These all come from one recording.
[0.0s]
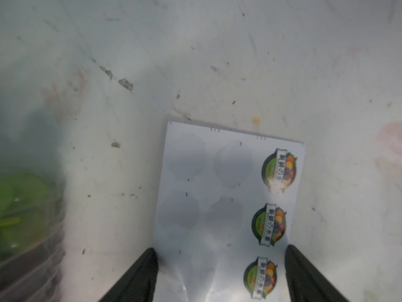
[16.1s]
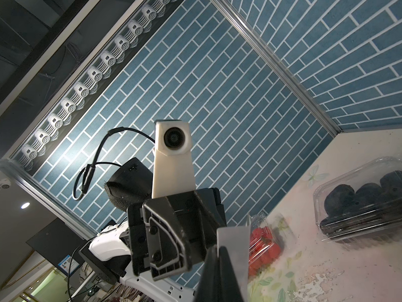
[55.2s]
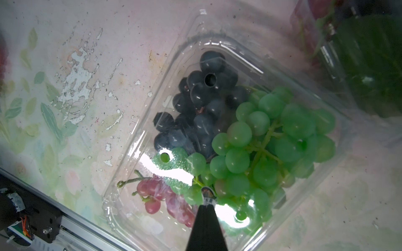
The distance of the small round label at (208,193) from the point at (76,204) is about 278 mm.
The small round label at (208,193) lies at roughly 129 mm from the camera.
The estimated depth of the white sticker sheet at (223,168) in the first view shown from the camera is 93 mm.
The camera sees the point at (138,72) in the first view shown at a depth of 98 mm.
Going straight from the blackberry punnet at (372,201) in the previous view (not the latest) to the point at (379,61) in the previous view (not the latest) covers 358 mm.
